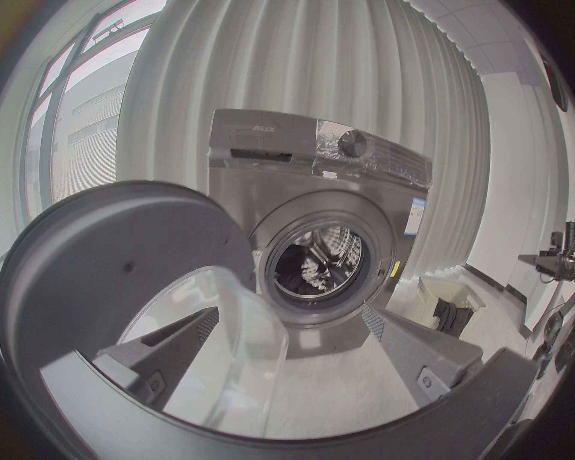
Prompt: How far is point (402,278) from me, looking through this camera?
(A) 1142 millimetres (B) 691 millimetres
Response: A

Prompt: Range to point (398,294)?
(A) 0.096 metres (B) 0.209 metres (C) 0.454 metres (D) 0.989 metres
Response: D

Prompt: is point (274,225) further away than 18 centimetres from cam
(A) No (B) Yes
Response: B

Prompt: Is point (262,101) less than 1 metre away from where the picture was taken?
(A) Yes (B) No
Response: A

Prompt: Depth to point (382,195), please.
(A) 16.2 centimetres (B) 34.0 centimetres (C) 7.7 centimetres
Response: B

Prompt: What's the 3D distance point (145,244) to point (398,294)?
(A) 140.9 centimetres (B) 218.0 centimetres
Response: A

